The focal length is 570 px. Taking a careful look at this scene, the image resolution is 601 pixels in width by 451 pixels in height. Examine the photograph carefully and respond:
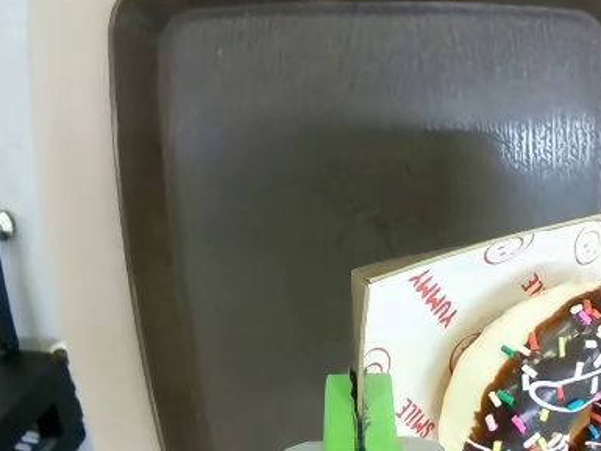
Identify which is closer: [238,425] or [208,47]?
[208,47]

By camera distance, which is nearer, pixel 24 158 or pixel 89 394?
pixel 89 394

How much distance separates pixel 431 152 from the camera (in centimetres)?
29.5

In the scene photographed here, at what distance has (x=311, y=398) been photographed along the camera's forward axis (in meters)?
0.339

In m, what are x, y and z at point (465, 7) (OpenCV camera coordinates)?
(0.085, -0.117, 0.275)

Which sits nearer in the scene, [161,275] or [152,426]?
[161,275]

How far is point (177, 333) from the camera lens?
333mm

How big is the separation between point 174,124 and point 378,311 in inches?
7.72

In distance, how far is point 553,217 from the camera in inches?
11.66

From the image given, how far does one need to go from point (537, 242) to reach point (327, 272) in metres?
0.172

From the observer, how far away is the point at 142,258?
309 millimetres

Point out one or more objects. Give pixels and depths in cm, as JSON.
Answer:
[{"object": "donut", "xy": [576, 384], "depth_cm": 15.3}, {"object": "tray", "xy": [373, 117], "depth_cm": 29.4}]

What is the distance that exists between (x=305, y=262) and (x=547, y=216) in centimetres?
14.0

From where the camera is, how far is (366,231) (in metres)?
0.309

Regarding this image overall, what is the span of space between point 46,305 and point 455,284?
1326mm

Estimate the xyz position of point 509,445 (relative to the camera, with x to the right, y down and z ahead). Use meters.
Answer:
(0.062, 0.067, 0.154)

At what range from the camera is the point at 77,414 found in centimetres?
134.2

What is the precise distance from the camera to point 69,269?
0.339 metres
